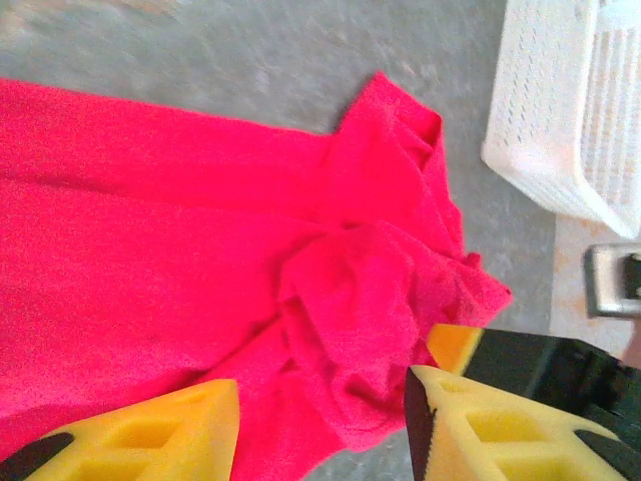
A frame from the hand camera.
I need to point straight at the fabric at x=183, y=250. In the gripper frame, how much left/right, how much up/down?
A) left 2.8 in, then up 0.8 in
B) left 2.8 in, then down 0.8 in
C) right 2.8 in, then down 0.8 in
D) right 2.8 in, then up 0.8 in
B
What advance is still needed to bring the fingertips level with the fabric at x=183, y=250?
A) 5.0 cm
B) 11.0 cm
B
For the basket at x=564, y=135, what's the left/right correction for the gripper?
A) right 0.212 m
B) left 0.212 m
A
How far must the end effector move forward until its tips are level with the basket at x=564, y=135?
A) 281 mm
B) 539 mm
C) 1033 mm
A
